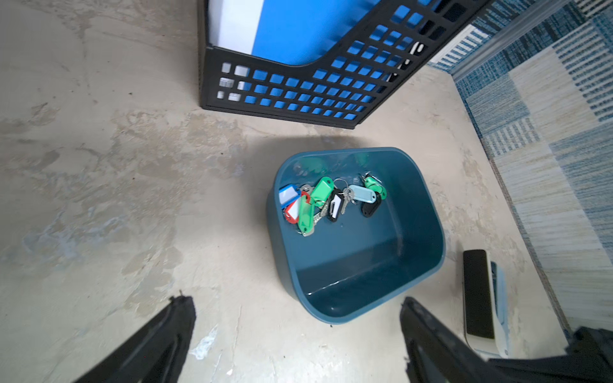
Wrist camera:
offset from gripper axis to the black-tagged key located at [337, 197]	58 millimetres right, 66 millimetres down
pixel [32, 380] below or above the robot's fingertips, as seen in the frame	below
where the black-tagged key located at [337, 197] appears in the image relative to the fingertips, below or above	above
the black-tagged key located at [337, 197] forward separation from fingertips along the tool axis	208 millimetres
